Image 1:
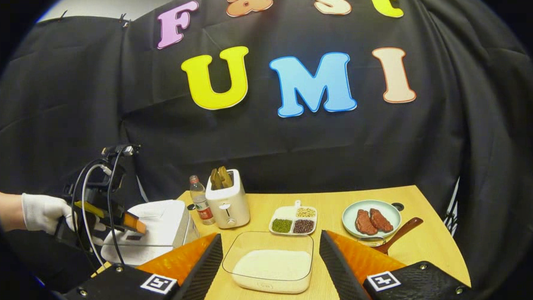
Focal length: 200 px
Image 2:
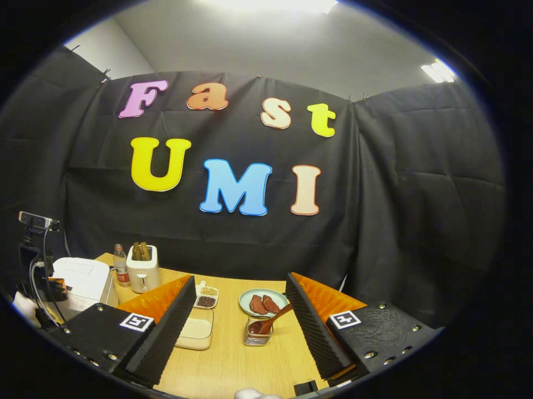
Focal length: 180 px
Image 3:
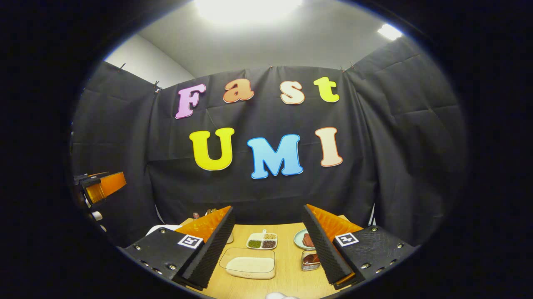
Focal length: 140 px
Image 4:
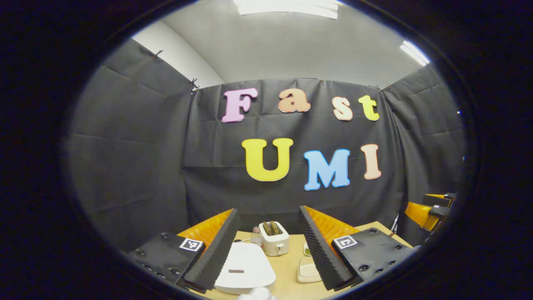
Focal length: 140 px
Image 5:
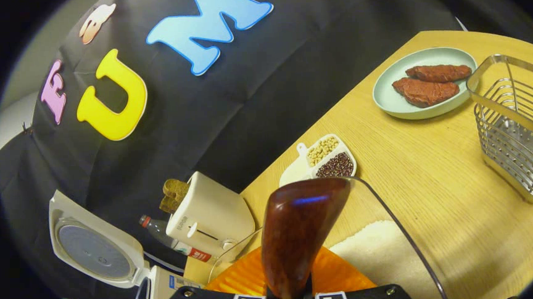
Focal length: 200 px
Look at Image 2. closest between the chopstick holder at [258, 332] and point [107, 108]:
the chopstick holder at [258, 332]
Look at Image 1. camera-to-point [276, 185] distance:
35 inches
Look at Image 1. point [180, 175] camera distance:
37 inches
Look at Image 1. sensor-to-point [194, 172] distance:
36 inches
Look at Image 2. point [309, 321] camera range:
3 inches
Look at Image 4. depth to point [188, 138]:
40 inches
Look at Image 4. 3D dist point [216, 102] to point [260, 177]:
33 inches
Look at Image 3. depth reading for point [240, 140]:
34 inches
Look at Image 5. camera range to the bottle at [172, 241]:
13 inches
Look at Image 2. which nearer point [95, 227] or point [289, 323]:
point [289, 323]
